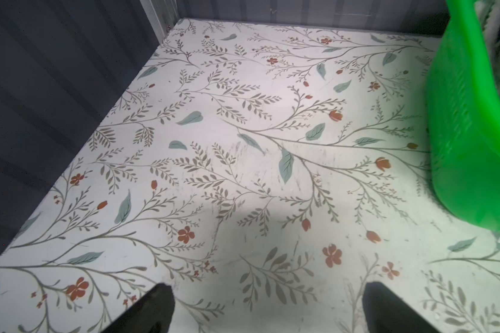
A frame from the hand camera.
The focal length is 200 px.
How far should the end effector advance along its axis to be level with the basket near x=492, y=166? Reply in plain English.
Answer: Around 1.9 in to go.
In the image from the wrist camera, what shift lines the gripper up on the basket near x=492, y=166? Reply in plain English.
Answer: Just 5.4 in to the right and 1.6 in up.
